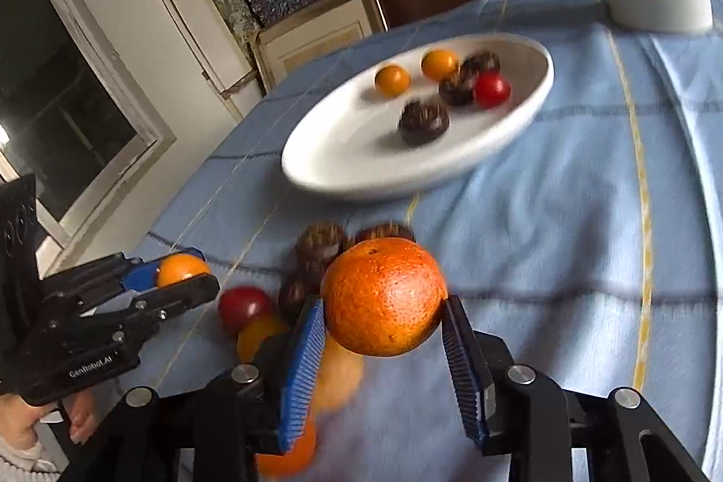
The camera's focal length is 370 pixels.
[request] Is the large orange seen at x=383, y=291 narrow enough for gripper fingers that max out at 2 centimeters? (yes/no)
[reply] no
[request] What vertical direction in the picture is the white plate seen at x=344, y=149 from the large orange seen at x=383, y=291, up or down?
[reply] up
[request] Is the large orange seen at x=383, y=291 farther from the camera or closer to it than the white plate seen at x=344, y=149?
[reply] closer
